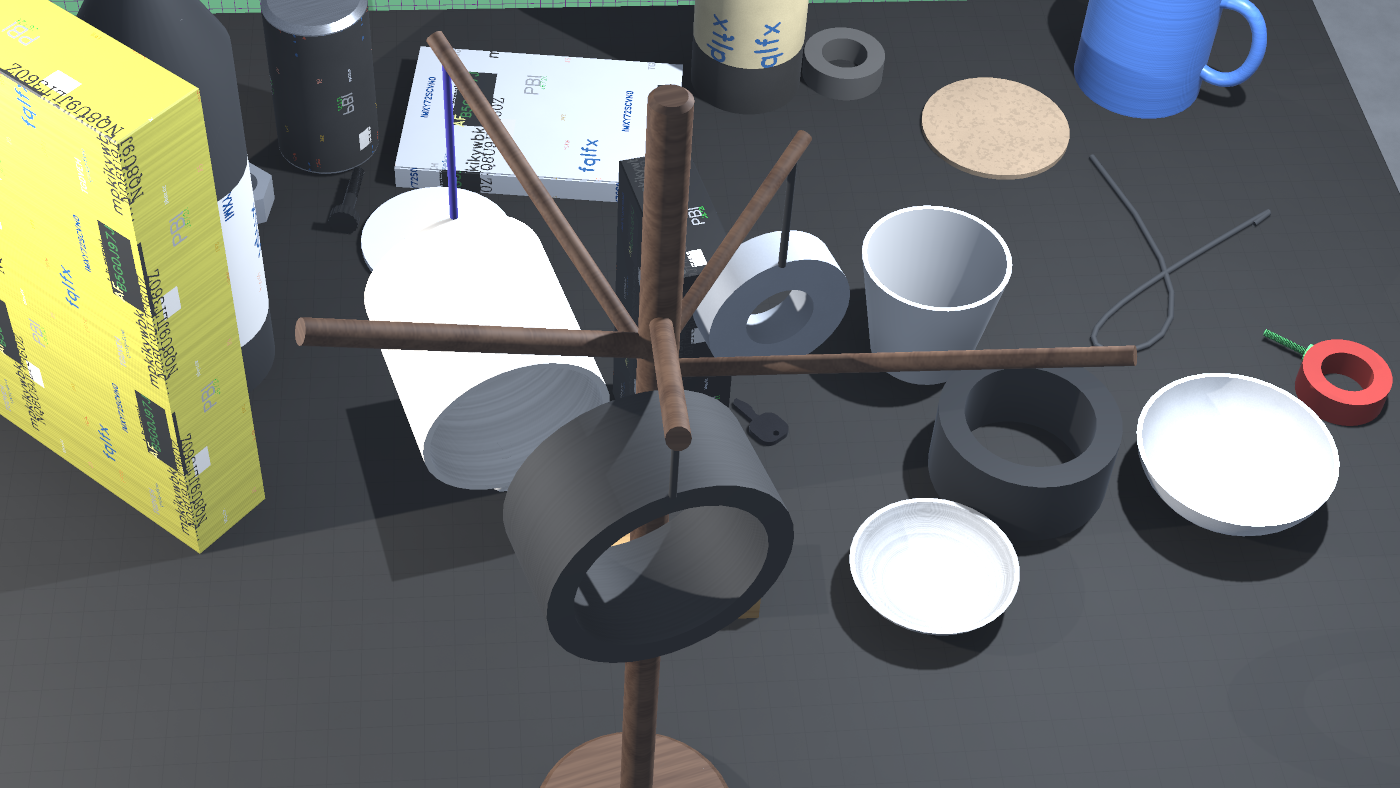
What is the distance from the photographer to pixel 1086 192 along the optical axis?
1.427m

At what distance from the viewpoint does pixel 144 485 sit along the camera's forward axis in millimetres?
1181

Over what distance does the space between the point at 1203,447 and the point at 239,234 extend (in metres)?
0.576

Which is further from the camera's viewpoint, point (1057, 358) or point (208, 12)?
point (208, 12)

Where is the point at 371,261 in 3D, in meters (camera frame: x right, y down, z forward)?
(-0.207, -0.083, 1.345)

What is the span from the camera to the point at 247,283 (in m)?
1.218

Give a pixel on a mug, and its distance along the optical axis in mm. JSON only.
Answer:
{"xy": [1157, 53], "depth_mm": 1439}

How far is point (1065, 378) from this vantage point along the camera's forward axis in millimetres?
1247

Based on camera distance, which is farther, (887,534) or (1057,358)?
(887,534)

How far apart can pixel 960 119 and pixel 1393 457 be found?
1.231ft

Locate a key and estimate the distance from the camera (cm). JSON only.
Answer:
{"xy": [763, 424], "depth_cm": 127.1}

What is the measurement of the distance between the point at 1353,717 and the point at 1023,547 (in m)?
0.201

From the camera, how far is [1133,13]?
1423 mm

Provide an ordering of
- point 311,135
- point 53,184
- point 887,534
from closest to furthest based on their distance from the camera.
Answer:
1. point 53,184
2. point 887,534
3. point 311,135

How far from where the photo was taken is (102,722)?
1115mm

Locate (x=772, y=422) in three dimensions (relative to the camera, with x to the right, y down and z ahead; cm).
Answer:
(4.3, 1.7, 127.2)

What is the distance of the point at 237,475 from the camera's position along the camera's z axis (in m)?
1.183

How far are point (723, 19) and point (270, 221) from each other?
32.4cm

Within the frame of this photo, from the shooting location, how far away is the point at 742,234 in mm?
839
